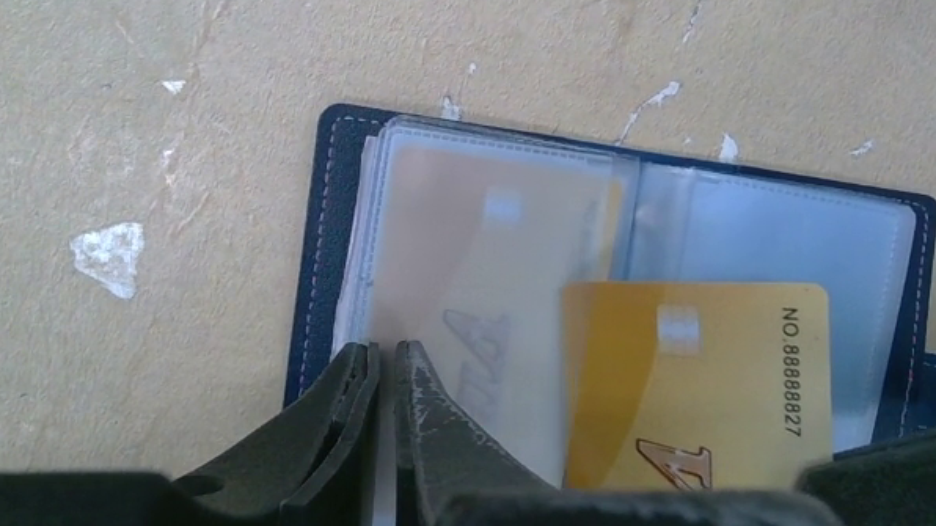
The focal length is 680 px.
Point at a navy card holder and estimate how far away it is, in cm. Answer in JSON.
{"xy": [319, 253], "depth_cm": 15.7}
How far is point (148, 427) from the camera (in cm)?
15.7
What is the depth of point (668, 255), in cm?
16.0
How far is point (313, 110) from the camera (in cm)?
15.7
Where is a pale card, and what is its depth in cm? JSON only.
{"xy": [484, 284], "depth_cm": 15.5}
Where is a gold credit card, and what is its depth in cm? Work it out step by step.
Position in the image: (696, 387)
Endpoints: (566, 387), (830, 384)
Apparent size = sqrt((830 - 566)^2 + (387 - 384)^2) = 264 px
Physical size ≈ 5.4 cm
Distance = focal length * physical size / apparent size = 680 * 5.4 / 264 = 13.9 cm
